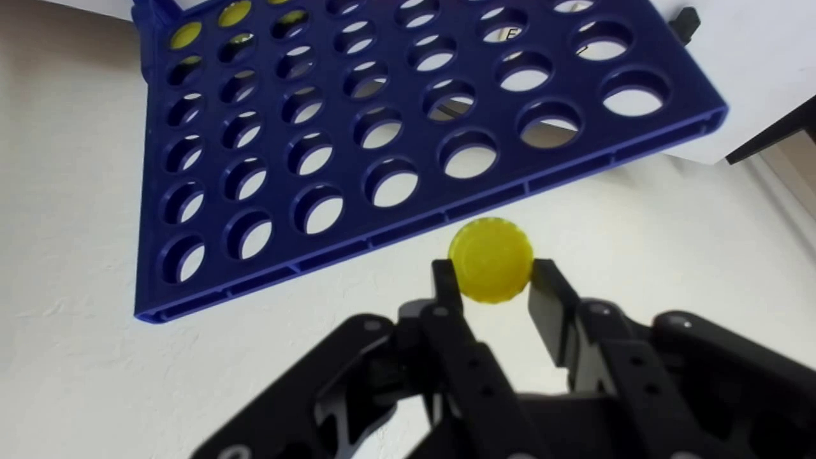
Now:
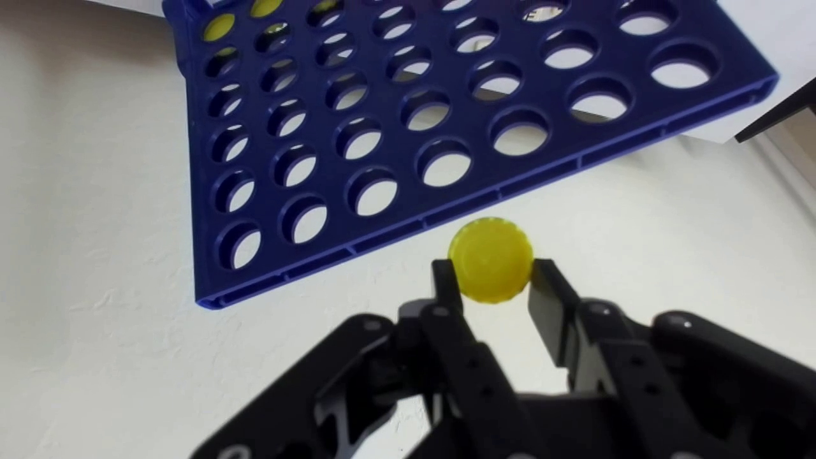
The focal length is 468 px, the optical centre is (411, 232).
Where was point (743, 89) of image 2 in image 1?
[692, 119]
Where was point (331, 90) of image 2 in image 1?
[288, 104]
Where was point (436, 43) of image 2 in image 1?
[394, 60]
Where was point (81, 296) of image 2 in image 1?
[31, 302]
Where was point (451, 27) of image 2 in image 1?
[410, 44]
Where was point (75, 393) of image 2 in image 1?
[16, 404]
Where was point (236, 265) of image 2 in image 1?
[181, 279]
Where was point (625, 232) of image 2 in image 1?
[610, 251]
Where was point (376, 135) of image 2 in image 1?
[328, 151]
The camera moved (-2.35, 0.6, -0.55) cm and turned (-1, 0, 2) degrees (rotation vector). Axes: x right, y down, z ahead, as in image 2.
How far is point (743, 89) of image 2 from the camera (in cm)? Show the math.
In image 1: (692, 119)
Lens distortion: small
With the camera's turn undone = (692, 119) rotated by (1, 0, -2) degrees = (689, 101)
Parallax in x = 689 − 743 = -54 px
Pixels from centre = 689 − 411 = 278 px
Depth = (focal length × move right − pixels from centre × move ahead) / parallax = (468 × (-2.35) − 278 × (-0.55)) / (-54) = (-1099.8 − (-152.9)) / (-54) = -946.9 / (-54) = 17.5 cm
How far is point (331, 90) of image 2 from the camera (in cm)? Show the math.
In image 1: (288, 104)
Lens distortion: small
With the camera's turn undone = (288, 104) rotated by (1, 0, -2) degrees = (283, 100)
Parallax in x = 283 − 331 = -48 px
Pixels from centre = 283 − 411 = -128 px
Depth = (focal length × move right − pixels from centre × move ahead) / parallax = (468 × (-2.35) − (-128) × (-0.55)) / (-48) = (-1099.8 − 70.4) / (-48) = -1170.2 / (-48) = 24.4 cm
